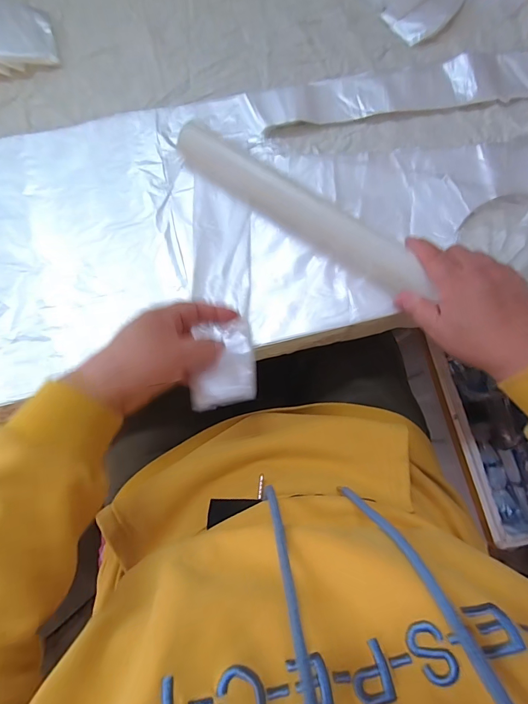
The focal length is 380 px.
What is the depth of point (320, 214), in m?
0.390
